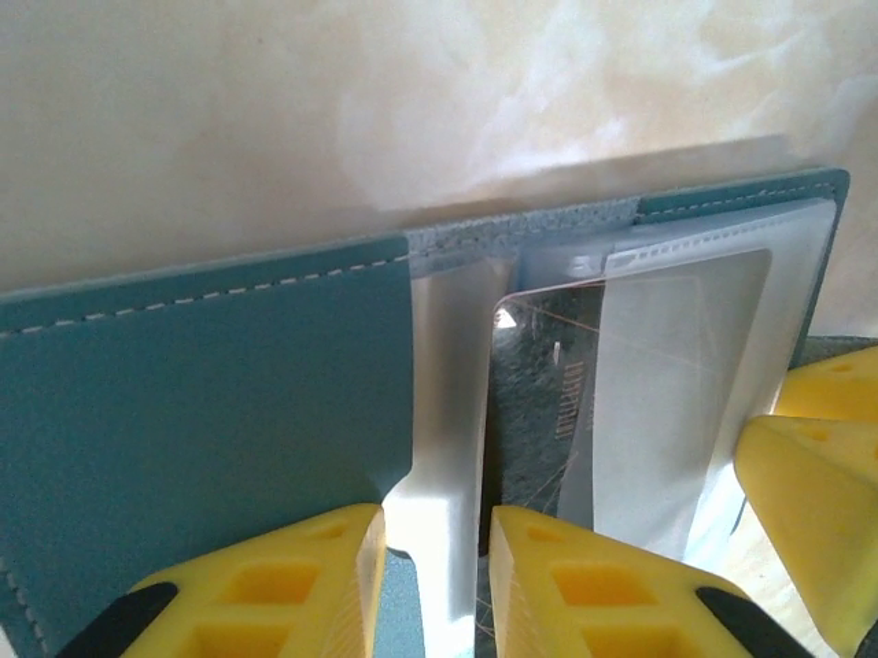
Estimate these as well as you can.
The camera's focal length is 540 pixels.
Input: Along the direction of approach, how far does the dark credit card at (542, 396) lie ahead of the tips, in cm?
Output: ~0.9 centimetres
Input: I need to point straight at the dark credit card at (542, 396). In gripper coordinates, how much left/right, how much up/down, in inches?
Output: Right: 0.7 inches, then up: 0.9 inches
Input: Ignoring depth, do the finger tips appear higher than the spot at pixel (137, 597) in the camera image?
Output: Yes
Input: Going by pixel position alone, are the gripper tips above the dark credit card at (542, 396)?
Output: No
